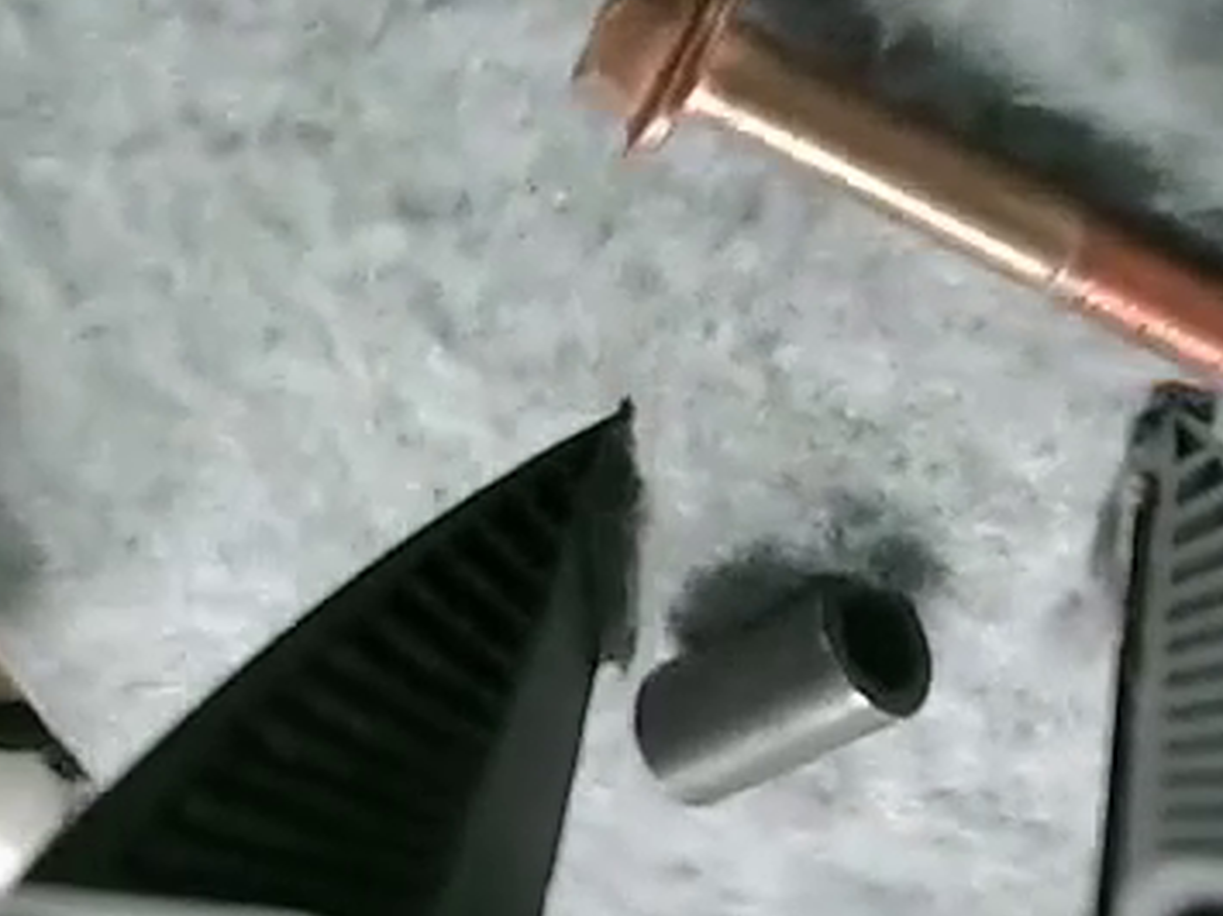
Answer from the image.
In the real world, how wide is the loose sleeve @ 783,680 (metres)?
0.018 metres
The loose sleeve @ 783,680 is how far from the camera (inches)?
Roughly 6.6 inches from the viewpoint.
